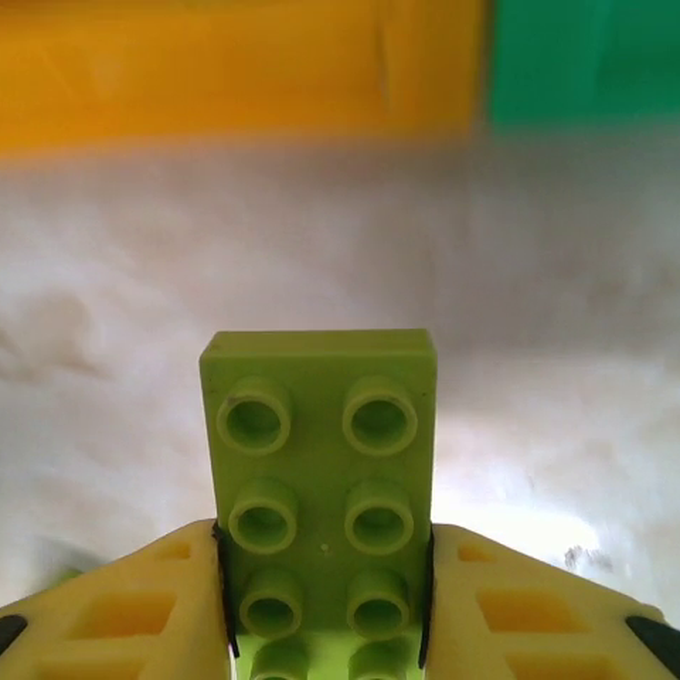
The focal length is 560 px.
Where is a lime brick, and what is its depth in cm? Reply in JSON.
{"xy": [319, 418], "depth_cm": 7.9}
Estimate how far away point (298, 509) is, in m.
0.082
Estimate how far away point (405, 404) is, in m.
0.074
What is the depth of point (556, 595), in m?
0.068
